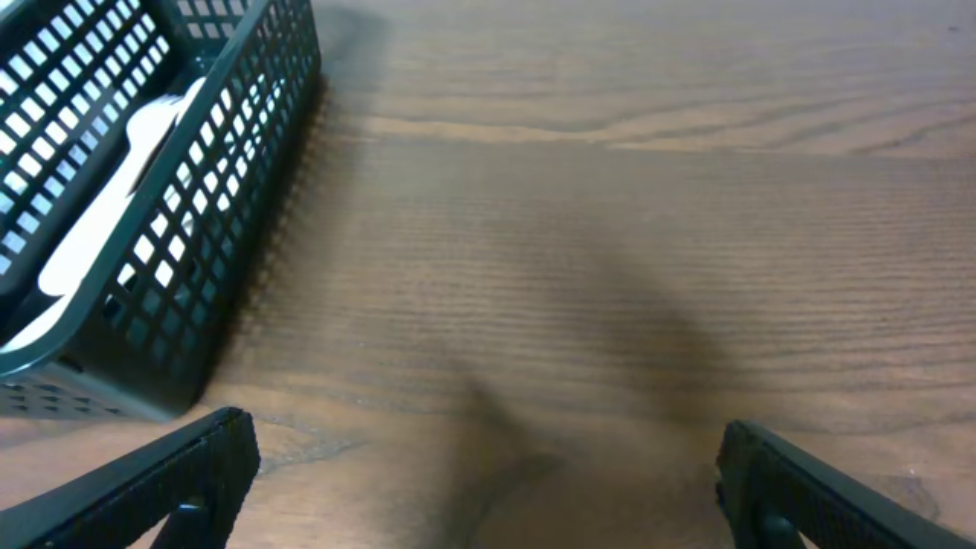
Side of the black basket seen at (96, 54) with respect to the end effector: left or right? Left.
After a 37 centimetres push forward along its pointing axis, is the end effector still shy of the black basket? No.
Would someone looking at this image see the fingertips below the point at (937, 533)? No.
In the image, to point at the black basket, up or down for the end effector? Up.
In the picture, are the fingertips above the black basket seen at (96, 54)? No.
